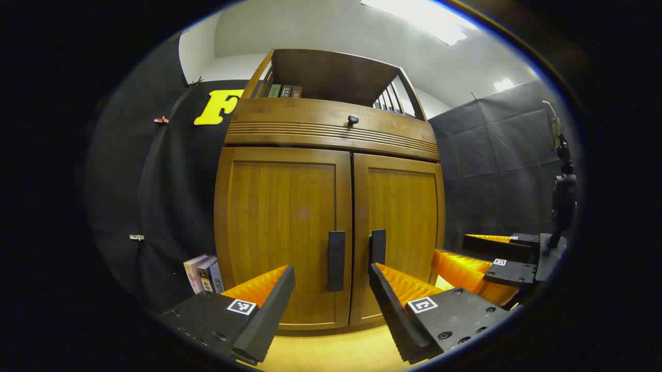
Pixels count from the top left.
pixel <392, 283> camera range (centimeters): 10
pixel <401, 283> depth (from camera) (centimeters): 9
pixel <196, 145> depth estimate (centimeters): 62
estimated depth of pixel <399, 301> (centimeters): 7
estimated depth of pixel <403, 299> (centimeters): 7
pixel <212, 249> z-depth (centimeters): 57
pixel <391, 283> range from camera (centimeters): 9
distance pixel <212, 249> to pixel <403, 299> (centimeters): 81
